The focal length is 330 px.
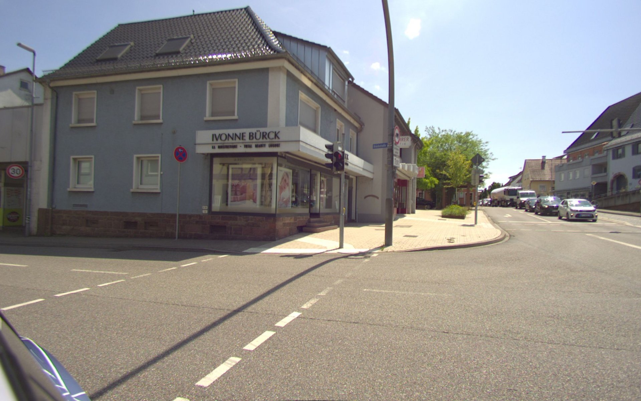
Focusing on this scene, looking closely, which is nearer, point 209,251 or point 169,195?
point 209,251

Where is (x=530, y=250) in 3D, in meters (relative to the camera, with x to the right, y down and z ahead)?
(6.67, 1.53, 10.31)

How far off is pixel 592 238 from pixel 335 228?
10.4 metres

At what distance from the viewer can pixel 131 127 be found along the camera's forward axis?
13594 millimetres

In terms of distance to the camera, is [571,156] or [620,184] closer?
[620,184]

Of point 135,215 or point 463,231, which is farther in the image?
point 463,231

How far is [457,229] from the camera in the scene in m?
16.7

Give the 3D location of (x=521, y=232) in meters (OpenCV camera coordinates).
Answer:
(9.77, 1.54, 15.83)

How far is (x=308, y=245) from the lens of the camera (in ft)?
35.8

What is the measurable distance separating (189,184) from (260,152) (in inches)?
126

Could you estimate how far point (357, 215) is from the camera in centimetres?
2083

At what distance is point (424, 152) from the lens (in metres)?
37.3

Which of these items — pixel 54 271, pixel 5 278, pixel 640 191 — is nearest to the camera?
pixel 5 278

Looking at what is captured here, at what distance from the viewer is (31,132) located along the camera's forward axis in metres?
14.9

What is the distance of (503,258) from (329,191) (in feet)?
38.2

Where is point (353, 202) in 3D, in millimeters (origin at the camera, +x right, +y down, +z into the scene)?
(2338, 209, 20829)

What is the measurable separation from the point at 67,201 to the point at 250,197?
332 inches

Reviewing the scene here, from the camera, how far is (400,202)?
999 inches

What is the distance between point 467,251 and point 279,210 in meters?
6.33

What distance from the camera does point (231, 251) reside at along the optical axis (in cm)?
1009

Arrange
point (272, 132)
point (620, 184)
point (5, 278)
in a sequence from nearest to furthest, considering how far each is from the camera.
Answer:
point (5, 278)
point (272, 132)
point (620, 184)

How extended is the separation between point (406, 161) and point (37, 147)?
22.6 m

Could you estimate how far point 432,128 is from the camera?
145 ft
